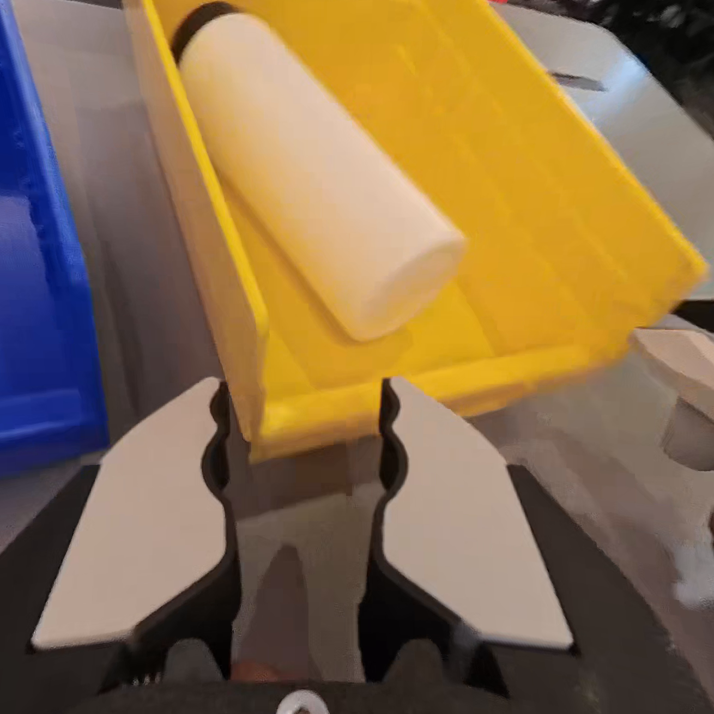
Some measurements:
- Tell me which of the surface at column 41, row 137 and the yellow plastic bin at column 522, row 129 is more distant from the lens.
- The yellow plastic bin at column 522, row 129
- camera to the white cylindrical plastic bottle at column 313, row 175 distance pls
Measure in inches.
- Approx. 8.9 inches
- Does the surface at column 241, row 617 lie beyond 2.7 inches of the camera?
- Yep
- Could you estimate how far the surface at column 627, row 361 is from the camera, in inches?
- Approx. 13.5 inches
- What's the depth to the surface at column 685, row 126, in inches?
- Approx. 25.9 inches
